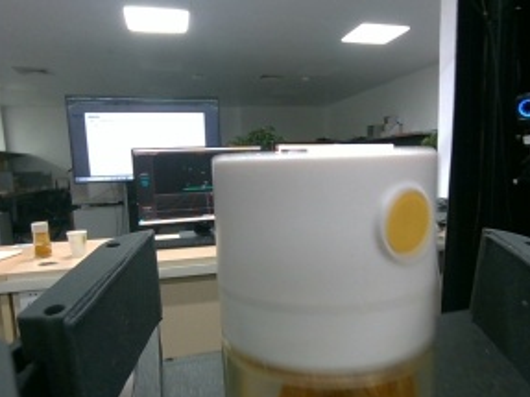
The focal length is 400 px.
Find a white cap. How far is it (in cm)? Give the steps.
Position in the image: (329, 272)
Edge pixels: (324, 155), (332, 369)
Apparent span = √((332 - 324)² + (369 - 155)²) = 214 px
Actual span ≈ 4.4 cm
Distance from the camera = focal length · actual span / apparent span = 400 · 4.4 / 214 = 8.2 cm
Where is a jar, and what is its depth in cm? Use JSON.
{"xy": [41, 233], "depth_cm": 165.7}
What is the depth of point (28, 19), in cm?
372.5
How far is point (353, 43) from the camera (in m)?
4.67
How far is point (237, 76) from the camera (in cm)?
564.8
